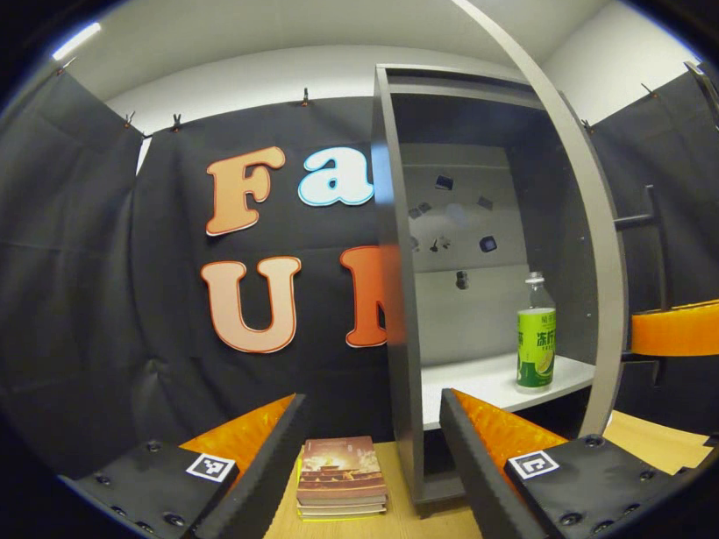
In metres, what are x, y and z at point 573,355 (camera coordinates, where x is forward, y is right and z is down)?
(0.434, 0.445, 0.206)

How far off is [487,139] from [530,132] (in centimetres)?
12.1

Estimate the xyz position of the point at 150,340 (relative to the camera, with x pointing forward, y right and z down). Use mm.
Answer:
(675, -660, 252)

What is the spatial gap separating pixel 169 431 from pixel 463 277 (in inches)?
39.64

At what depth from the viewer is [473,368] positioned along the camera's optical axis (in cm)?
52.4

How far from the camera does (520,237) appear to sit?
0.619m

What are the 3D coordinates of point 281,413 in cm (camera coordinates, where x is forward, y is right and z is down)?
(12.2, -4.0, 8.3)

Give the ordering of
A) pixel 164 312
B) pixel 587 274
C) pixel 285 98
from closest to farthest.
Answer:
pixel 587 274 → pixel 164 312 → pixel 285 98

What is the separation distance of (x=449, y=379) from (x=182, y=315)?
76.5 cm

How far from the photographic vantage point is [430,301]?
0.595 m

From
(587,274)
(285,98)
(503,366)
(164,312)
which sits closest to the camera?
(587,274)

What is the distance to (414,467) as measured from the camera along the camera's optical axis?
31.4 cm

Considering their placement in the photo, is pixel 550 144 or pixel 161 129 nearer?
pixel 550 144

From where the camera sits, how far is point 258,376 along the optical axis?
748 millimetres

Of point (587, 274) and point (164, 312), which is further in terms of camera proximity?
point (164, 312)

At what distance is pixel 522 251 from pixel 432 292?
0.882ft

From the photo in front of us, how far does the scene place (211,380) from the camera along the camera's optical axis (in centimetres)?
74.6

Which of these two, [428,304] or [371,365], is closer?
[428,304]

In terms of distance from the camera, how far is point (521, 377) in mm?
364

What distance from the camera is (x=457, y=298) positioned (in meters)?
0.596

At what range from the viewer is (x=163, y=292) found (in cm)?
71.6

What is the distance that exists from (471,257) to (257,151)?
0.744 m

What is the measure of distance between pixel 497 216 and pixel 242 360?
839mm
